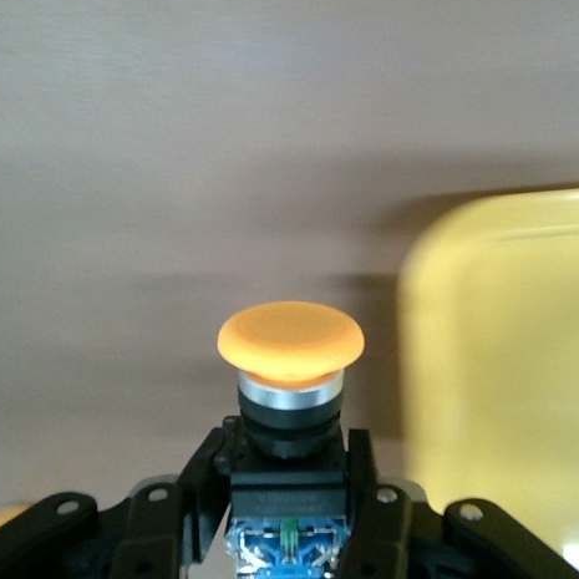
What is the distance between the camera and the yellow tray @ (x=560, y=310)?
The depth is 0.209 m.

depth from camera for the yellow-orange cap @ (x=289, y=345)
About 0.125 m from the camera.

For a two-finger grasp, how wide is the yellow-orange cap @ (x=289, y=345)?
Something like 0.039 m.

